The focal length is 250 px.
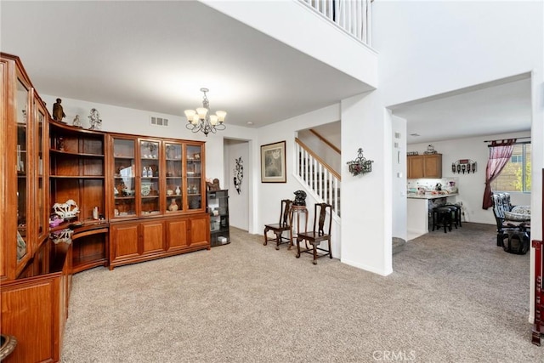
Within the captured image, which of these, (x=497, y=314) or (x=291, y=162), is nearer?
(x=497, y=314)

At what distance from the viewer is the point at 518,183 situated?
671 centimetres

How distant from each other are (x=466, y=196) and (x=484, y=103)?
450 centimetres

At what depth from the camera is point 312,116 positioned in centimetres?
465

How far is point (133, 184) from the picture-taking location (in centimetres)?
419

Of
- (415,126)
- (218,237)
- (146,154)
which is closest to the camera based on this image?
(146,154)

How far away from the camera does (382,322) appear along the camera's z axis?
2291mm

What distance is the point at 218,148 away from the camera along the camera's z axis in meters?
5.47

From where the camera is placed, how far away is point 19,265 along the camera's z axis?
1.69 meters

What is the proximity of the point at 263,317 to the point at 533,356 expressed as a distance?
2.09 meters

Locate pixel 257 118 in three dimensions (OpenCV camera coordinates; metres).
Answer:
(-0.30, -1.28, 5.10)

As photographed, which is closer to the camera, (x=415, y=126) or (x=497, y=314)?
(x=497, y=314)

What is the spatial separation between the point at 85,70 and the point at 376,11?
388cm

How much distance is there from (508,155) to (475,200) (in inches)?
57.3

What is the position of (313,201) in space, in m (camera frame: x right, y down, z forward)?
(0.78, 0.37, 4.75)

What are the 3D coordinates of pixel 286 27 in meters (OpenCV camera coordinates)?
(0.14, -1.44, 2.35)

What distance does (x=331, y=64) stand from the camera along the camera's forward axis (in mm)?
2807

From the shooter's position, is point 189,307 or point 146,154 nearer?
point 189,307

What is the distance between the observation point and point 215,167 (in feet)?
17.9

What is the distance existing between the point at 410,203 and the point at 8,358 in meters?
7.11

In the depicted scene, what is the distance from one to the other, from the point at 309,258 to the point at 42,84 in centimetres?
453

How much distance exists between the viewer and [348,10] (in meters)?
3.32

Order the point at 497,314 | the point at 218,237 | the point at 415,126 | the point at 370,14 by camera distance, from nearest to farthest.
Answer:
1. the point at 497,314
2. the point at 370,14
3. the point at 218,237
4. the point at 415,126
